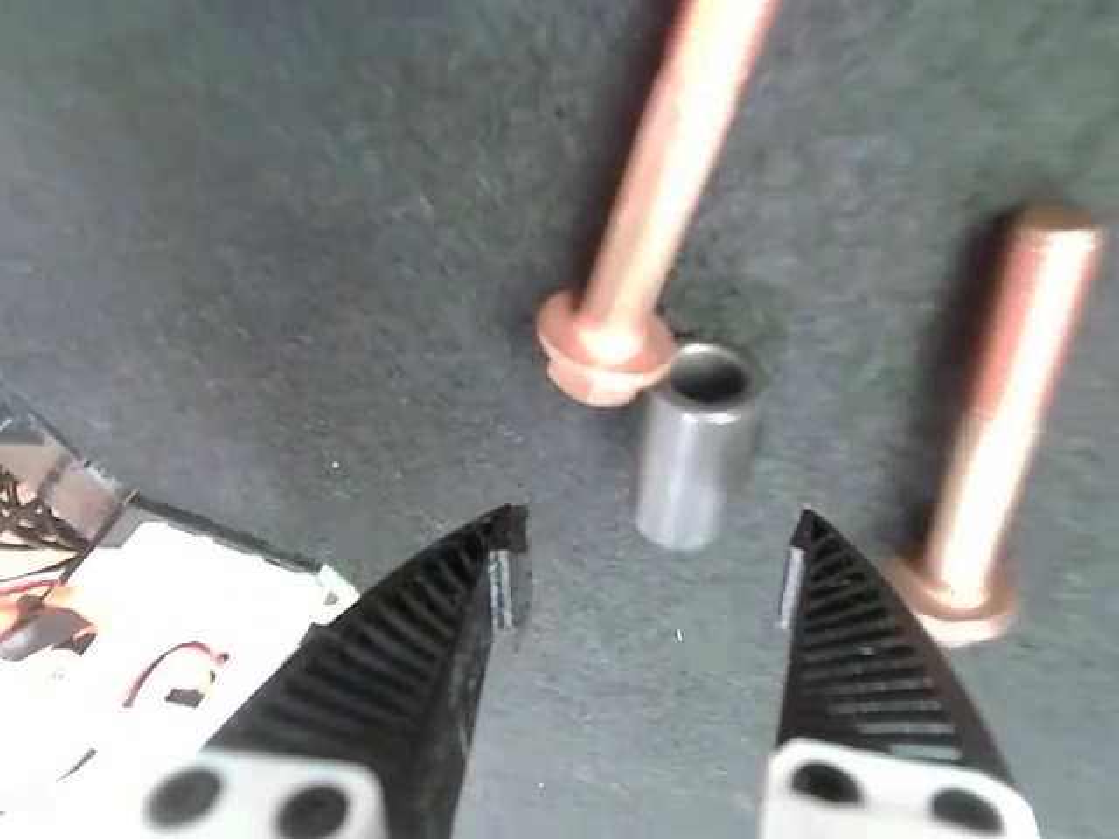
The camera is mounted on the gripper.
**Question:** Would you mind estimating how wide the sleeve at pixel column 695, row 446 is?
**Answer:** Probably around 1.9cm.

